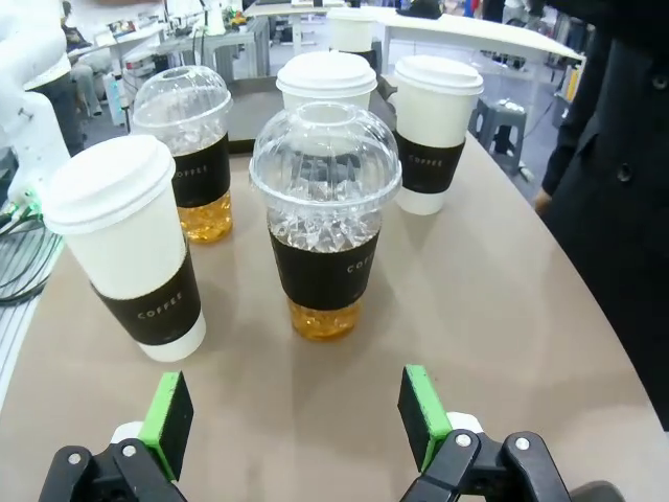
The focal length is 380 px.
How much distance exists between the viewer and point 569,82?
257.8cm

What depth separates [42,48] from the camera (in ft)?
1.58

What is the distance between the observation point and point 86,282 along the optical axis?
0.34 metres

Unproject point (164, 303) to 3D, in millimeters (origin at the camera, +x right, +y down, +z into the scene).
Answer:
(-114, 29, 236)

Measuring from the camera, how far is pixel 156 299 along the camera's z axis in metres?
0.23

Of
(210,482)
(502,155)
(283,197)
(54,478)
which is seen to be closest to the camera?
(54,478)

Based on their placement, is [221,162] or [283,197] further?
[221,162]

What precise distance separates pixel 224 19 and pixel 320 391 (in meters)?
2.46

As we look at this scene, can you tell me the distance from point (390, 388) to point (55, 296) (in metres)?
0.35

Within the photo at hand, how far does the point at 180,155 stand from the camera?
300 mm

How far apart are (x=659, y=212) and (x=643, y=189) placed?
3.0 centimetres

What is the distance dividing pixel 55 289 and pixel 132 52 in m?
2.45

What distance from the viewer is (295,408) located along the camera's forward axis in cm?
26.2

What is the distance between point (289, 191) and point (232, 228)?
0.749ft

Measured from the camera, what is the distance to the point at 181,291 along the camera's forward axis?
24.7 cm

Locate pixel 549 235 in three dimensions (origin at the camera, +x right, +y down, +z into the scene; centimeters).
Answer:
(25.8, -3.0, 40.7)

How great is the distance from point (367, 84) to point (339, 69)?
0.095ft

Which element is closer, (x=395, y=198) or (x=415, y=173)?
(x=415, y=173)

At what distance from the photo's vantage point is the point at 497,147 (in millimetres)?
2266

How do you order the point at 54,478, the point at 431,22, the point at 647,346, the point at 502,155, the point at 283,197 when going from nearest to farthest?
the point at 54,478 → the point at 283,197 → the point at 647,346 → the point at 431,22 → the point at 502,155

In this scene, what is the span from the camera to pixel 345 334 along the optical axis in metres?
0.31

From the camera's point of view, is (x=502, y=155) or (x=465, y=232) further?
(x=502, y=155)

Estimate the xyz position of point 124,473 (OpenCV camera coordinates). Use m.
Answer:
(-0.049, 0.050, 0.069)
